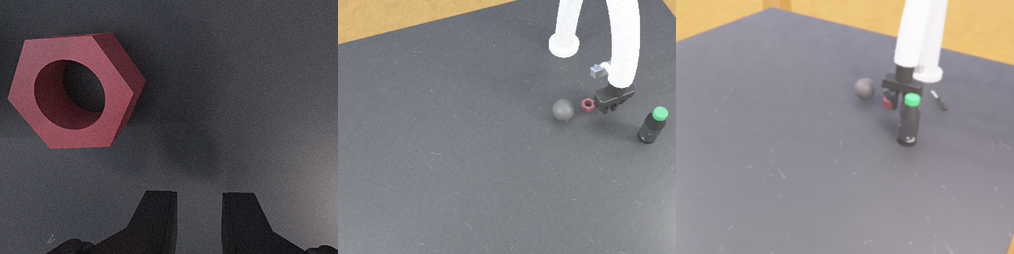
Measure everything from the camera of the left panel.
The nut is on the left or the right of the end effector?
Easy: left.
by how far is the nut above or below the gripper axis in the wrist cam image
Offset is 1.4 inches up.
Along the gripper's forward direction, how far do the fingertips have left to the nut?
I'd say 0.3 inches.
